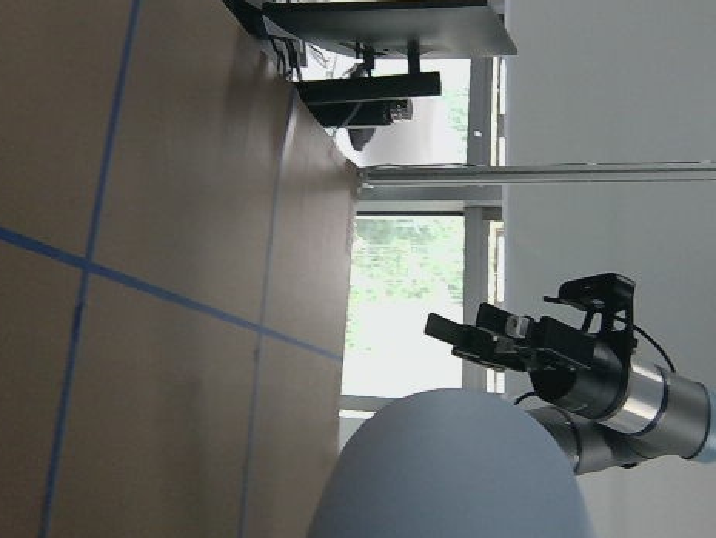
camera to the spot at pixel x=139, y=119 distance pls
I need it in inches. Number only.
30.9

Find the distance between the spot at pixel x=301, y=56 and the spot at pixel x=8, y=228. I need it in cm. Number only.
86.2

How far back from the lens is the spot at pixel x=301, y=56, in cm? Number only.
137.1

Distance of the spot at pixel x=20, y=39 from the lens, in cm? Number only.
61.9

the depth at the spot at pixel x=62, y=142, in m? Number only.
0.672

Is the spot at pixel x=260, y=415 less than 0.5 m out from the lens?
nope

